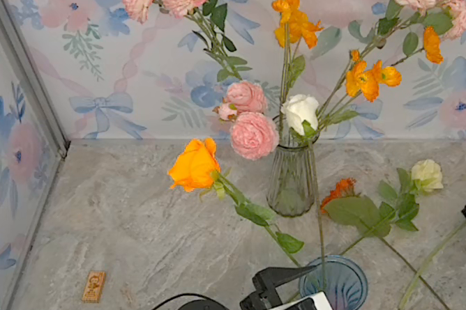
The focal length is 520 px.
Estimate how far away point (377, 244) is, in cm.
105.7
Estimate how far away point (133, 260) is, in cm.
103.1
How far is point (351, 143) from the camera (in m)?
1.242
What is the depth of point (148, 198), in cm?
113.7
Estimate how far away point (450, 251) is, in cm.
105.3
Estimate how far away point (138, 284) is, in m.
1.001
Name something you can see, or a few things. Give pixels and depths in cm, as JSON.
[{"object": "pink carnation stem", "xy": [252, 136], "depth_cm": 77.6}, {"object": "small wooden block", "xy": [95, 287], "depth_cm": 97.9}]
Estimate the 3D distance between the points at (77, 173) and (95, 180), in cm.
5.4
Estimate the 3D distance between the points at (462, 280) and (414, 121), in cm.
41.1
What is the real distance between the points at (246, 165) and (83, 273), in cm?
41.9
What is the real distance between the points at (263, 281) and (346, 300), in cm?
22.1
